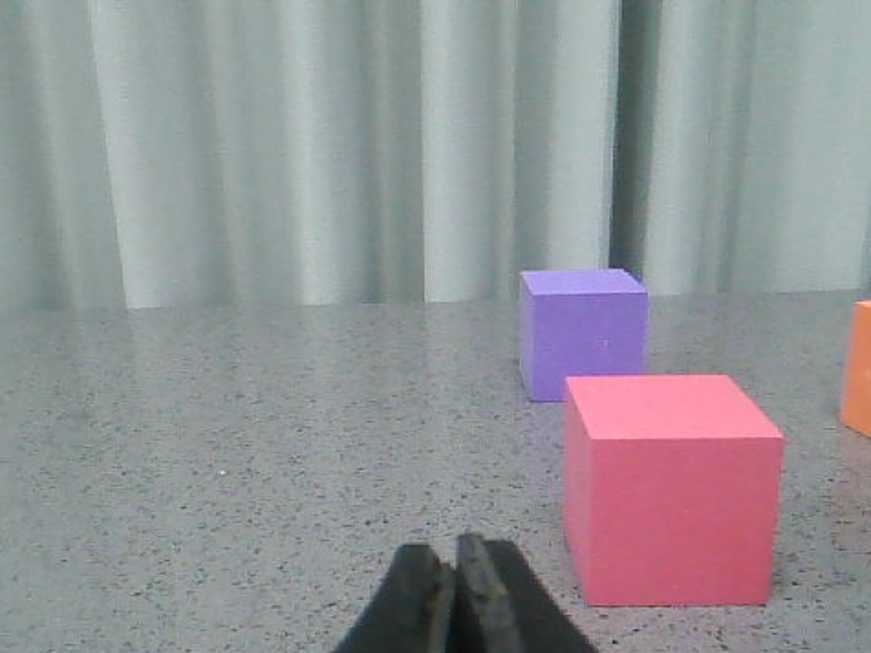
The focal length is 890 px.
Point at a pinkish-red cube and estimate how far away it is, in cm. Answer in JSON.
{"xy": [672, 456], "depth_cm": 27.8}
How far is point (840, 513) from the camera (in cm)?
35.8
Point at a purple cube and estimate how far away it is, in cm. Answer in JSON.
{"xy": [582, 319], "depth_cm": 46.8}
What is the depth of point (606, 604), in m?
0.30
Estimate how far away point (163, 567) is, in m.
0.32
